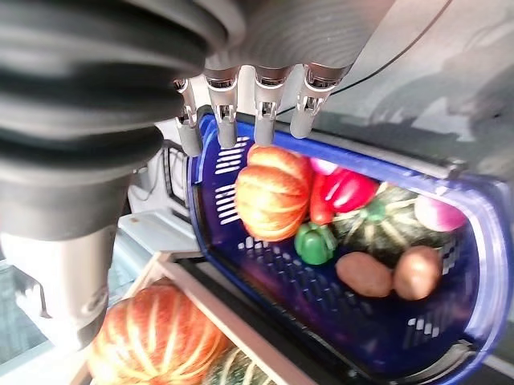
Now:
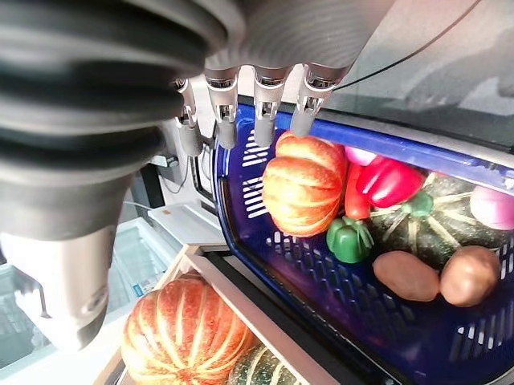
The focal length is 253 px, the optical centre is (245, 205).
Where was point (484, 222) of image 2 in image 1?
[427, 225]
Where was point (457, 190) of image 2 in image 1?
[405, 197]
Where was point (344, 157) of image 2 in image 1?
[310, 167]
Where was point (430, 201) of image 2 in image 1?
[382, 207]
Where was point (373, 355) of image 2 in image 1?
[337, 348]
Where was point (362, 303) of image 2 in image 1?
[327, 301]
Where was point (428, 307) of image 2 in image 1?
[383, 302]
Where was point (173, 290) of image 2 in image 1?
[145, 298]
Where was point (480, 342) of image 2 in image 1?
[427, 332]
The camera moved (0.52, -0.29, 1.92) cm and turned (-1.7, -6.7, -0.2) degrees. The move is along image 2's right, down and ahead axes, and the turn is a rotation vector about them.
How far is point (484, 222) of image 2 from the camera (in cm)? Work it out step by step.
Match in image 1: (427, 225)
Lens distortion: small
With the camera's turn undone = (427, 225) rotated by (1.7, 6.7, 0.2) degrees = (476, 220)
Disparity in x = 476 - 484 = -8 px, too small to triangulate
Estimated depth ≈ 34.6 cm
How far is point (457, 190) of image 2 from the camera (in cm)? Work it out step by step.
Match in image 1: (405, 197)
Lens distortion: small
With the camera's turn undone = (405, 197) rotated by (1.7, 6.7, 0.2) degrees = (450, 189)
Disparity in x = 450 - 457 = -7 px, too small to triangulate
Estimated depth ≈ 37.2 cm
